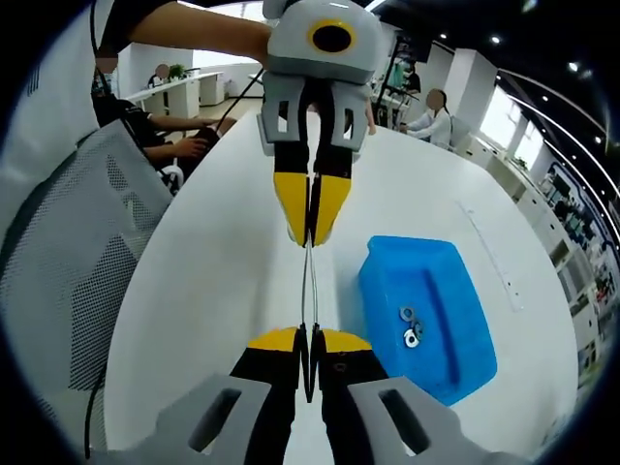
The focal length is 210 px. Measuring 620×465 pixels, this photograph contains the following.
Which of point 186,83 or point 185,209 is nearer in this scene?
point 185,209

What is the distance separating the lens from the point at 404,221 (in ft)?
0.987

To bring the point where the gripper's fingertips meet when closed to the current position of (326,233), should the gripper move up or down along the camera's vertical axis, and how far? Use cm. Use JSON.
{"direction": "up", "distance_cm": 6.4}

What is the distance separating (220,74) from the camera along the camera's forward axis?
2.738 m

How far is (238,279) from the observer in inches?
7.63

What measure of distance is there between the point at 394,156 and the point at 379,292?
44.5 centimetres

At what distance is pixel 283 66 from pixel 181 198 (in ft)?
0.786

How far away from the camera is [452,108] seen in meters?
2.651

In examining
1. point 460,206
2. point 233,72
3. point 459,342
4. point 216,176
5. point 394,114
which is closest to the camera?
point 459,342

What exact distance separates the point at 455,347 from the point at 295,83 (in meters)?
0.295

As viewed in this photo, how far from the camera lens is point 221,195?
10.76 inches

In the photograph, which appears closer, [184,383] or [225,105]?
[184,383]

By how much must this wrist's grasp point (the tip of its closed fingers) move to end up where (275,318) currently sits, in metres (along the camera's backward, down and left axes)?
(-0.049, 0.012, 0.037)

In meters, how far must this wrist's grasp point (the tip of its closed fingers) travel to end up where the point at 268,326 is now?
0.062

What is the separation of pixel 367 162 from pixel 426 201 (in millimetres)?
155

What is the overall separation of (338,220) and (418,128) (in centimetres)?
212.7

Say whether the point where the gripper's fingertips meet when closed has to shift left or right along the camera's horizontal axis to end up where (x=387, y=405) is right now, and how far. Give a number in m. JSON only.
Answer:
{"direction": "right", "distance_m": 0.021}

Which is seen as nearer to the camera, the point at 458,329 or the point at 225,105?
the point at 458,329

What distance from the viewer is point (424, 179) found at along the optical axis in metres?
0.429

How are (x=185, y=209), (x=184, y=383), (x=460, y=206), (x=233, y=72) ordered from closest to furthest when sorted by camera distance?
(x=184, y=383)
(x=185, y=209)
(x=460, y=206)
(x=233, y=72)

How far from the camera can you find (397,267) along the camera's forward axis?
0.223 metres

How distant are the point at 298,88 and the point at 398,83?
202.6 cm

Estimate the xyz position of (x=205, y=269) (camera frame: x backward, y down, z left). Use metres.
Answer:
(-0.193, 0.034, 0.111)

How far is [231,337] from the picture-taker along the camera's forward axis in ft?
0.506

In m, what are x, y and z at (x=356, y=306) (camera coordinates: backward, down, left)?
(-0.195, 0.070, -0.045)

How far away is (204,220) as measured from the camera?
0.237m

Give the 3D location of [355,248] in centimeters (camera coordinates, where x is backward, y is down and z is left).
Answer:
(-24.6, 1.4, -5.3)
